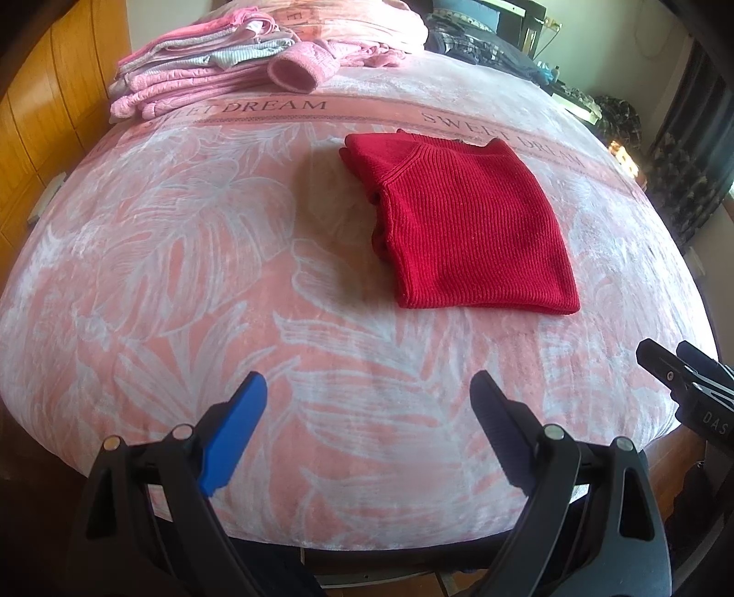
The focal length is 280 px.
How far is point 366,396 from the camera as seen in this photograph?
0.195 meters

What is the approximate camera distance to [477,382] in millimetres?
105

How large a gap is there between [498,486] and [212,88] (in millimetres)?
796

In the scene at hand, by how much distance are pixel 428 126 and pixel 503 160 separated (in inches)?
6.78

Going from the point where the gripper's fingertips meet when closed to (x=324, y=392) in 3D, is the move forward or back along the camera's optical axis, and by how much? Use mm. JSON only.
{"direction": "forward", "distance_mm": 62}

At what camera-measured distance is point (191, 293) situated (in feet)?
0.709

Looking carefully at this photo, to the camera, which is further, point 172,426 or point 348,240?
point 348,240

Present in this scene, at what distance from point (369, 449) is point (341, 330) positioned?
0.093m

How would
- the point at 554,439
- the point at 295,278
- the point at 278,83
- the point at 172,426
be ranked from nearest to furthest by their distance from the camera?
the point at 554,439 → the point at 172,426 → the point at 295,278 → the point at 278,83

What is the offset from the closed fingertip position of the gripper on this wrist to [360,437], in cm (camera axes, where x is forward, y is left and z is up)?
(4.8, 0.5, -6.0)

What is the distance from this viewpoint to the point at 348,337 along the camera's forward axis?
21.6cm

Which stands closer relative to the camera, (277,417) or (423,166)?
(277,417)

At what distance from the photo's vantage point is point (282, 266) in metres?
0.240

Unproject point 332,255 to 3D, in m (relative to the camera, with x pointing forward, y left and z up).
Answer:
(0.251, 0.033, 0.042)

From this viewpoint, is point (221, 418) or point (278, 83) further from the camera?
point (278, 83)

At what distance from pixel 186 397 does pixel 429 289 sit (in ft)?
0.686

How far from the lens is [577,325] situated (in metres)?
0.246

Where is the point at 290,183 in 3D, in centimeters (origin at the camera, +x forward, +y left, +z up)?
(29.4, 9.0, 13.4)

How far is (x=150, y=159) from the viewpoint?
310mm

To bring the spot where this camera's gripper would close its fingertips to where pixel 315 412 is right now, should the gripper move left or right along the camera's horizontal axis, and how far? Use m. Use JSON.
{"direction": "left", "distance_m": 0.037}

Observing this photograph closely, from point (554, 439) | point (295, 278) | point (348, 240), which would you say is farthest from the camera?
point (348, 240)

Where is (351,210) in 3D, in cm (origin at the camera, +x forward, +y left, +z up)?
(28.1, 1.8, 9.4)

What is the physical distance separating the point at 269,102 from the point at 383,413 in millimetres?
545

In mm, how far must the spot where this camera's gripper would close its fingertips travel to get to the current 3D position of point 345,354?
80

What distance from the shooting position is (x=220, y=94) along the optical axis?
43.4 centimetres

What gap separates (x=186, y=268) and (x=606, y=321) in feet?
1.543

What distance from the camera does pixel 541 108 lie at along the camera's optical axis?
0.654m
